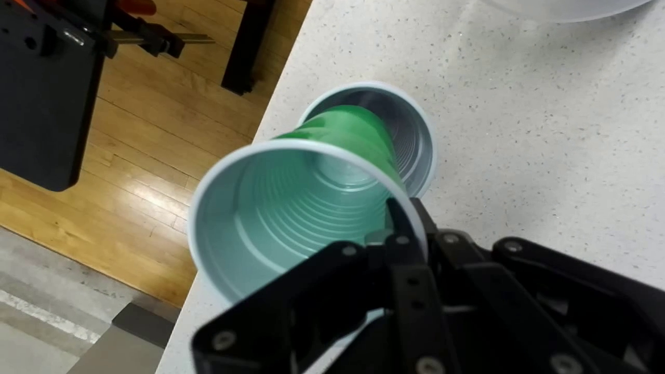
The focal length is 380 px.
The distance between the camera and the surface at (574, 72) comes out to 33 centimetres.
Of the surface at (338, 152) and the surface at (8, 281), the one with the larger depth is the surface at (8, 281).
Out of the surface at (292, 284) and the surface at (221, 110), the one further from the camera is the surface at (221, 110).
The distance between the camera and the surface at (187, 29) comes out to 113 centimetres.
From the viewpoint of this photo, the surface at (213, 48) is 114 centimetres away.
